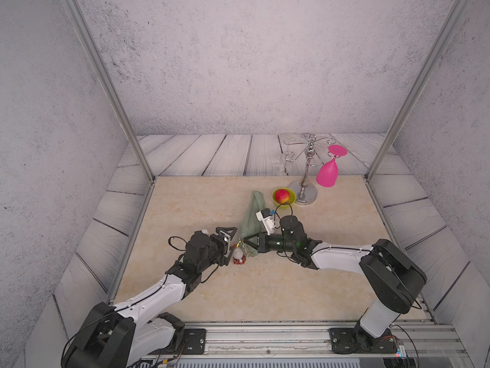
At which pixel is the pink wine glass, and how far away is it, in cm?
(326, 176), 99.2 cm
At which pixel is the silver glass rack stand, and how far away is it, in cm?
(304, 192), 114.8 cm
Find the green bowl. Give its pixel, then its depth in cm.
(284, 198), 106.8 cm
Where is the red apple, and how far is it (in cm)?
(283, 197), 106.5 cm
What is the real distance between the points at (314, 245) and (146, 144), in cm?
89.7
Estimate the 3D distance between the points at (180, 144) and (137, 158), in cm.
22.3
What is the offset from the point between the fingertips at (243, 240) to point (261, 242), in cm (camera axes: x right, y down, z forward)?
6.3, -0.3, -5.1
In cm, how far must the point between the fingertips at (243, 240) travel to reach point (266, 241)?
10.5
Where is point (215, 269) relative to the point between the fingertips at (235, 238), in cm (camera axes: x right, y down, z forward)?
-5.9, 8.0, -10.4
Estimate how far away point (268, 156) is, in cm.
117.6
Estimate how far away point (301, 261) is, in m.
0.680
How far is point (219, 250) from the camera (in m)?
0.747
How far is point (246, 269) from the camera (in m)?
0.907
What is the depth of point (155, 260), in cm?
93.4
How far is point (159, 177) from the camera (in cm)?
126.8
